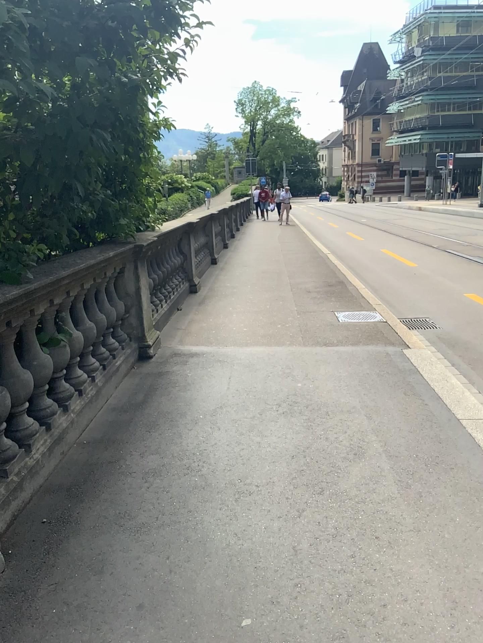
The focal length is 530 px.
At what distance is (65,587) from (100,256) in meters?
2.18

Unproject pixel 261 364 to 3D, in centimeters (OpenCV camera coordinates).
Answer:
(18, 42, 455)

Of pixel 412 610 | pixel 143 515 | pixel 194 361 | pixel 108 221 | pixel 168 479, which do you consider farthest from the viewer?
pixel 194 361

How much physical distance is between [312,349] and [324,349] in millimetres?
117

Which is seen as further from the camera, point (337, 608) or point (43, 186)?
point (43, 186)

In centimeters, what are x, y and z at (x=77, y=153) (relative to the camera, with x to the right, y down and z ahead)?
(-87, -86, 285)

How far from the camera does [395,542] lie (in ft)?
7.50

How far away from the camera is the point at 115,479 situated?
9.13 feet

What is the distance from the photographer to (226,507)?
8.37 feet

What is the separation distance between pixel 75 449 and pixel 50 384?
407mm

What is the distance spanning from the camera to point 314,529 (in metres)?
2.38

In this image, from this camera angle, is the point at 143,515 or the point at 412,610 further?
the point at 143,515

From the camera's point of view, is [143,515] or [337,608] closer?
[337,608]

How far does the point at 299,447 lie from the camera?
3129 millimetres

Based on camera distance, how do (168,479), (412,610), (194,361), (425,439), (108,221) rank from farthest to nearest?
(194,361) > (108,221) > (425,439) > (168,479) > (412,610)

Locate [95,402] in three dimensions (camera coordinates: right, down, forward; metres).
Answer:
(-0.97, 0.59, 3.58)

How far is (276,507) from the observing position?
2.55 metres

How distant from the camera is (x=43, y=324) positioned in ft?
10.00

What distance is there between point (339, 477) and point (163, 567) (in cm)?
107

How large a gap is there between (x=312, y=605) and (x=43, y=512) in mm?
1313

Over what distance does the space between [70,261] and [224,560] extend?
1.94 meters

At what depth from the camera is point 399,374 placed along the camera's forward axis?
4.27 metres

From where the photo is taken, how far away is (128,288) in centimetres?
447
